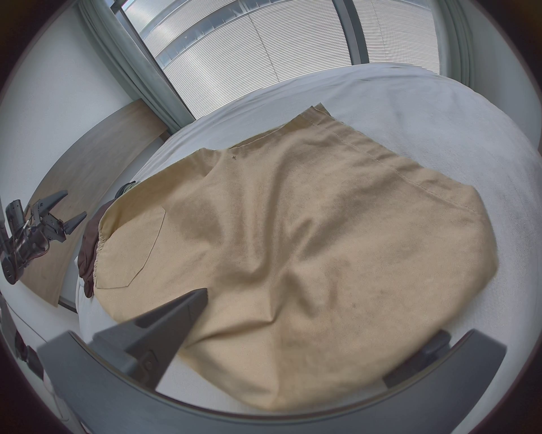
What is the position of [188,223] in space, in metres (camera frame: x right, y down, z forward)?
(-0.085, 0.007, 0.138)

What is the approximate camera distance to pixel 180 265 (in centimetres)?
11.2

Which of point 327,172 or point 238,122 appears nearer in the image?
point 327,172

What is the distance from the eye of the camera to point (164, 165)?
424 millimetres

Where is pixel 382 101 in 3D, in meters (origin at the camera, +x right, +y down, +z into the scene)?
(0.192, -0.199, 0.170)

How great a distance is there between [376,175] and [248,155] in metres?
0.146

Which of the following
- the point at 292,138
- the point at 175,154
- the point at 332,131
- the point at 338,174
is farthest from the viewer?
the point at 175,154

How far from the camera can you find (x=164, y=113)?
88.5 cm

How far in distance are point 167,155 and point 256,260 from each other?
64.5 centimetres

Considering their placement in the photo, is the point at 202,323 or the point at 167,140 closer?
the point at 202,323

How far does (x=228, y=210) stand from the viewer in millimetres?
126

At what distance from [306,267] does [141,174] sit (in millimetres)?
885

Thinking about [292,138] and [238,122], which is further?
[238,122]

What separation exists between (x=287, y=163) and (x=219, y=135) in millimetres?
282

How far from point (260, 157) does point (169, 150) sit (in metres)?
0.606

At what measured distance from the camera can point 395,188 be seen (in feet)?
0.276

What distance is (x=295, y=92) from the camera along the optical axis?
35.3 centimetres

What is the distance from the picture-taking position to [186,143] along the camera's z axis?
46.3 centimetres

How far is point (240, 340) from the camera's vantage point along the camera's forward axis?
6.6 centimetres

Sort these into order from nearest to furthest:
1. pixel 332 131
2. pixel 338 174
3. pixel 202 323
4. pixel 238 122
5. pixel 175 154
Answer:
pixel 202 323 < pixel 338 174 < pixel 332 131 < pixel 238 122 < pixel 175 154

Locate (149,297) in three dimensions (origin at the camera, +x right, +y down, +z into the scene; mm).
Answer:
(-105, 69, 94)

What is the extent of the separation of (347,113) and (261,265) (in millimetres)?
236

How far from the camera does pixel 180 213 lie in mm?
150
